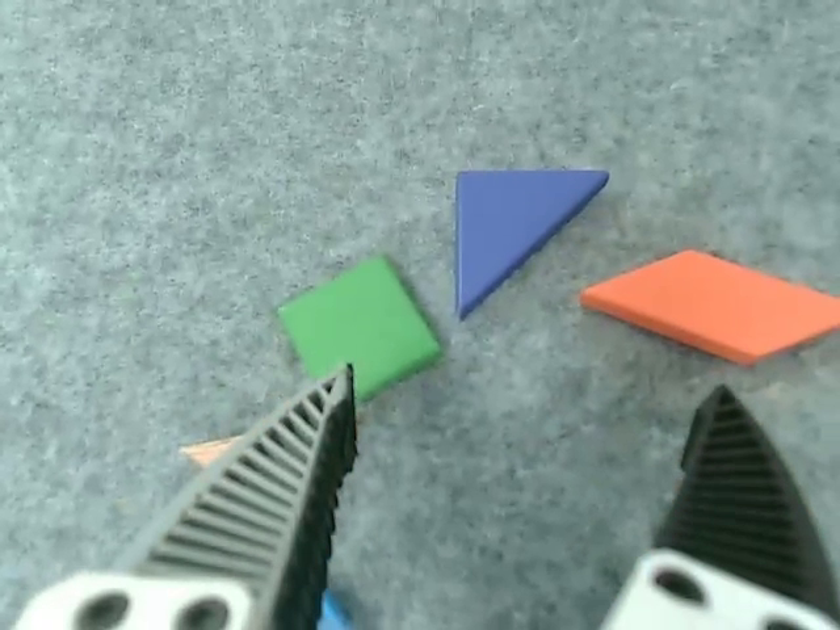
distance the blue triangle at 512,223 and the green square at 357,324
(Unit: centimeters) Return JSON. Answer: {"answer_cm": 5.2}
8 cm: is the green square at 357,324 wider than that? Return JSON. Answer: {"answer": false}
